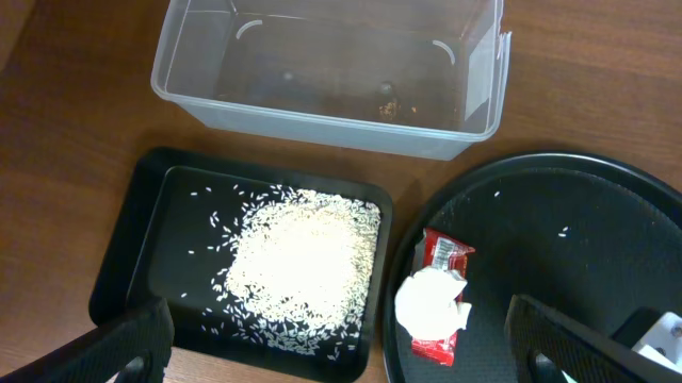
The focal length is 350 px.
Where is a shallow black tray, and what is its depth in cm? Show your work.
Pixel: (150, 267)
Edge pixels: (113, 236), (379, 289)
Size in the image = sqrt((379 - 113)**2 + (289 - 236)**2) = 271 px
Real size ~ 27.2 cm
Depth = focal length * real size / size in the image = 350 * 27.2 / 271 = 35.1 cm
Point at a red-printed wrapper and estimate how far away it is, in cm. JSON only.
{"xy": [441, 251], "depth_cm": 32.8}
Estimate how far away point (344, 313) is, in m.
0.354
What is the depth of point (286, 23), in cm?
43.7
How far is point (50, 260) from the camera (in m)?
0.378
